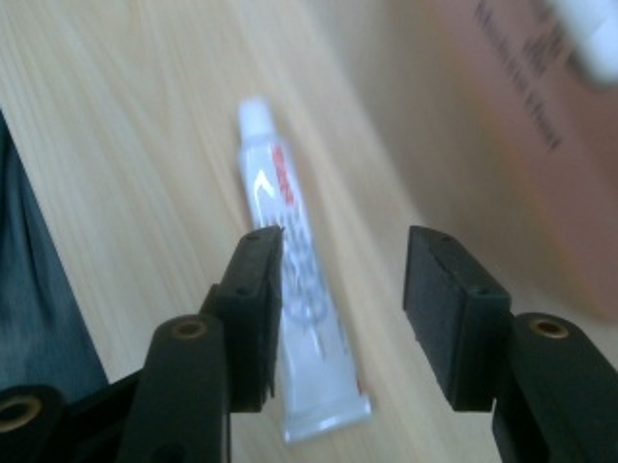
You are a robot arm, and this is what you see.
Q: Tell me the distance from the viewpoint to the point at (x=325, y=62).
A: Approx. 7.0 inches.
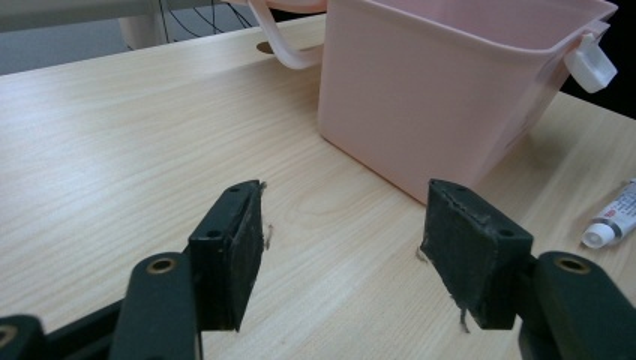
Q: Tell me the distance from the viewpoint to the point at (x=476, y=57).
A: Approx. 6.9 inches.
